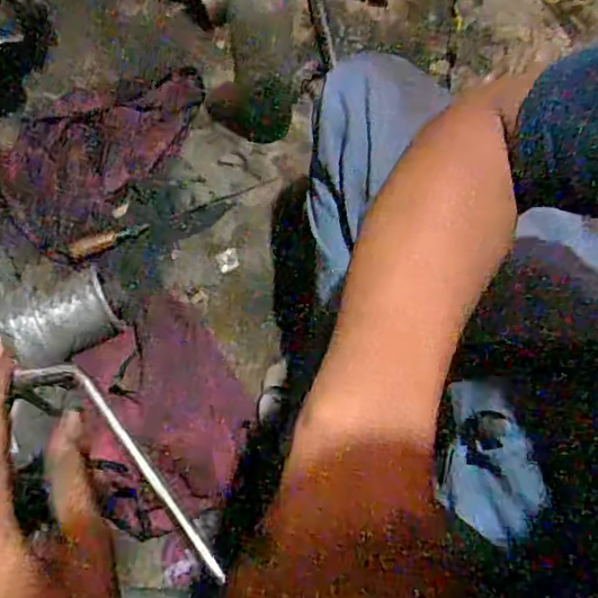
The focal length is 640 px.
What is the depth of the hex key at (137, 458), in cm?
26.9
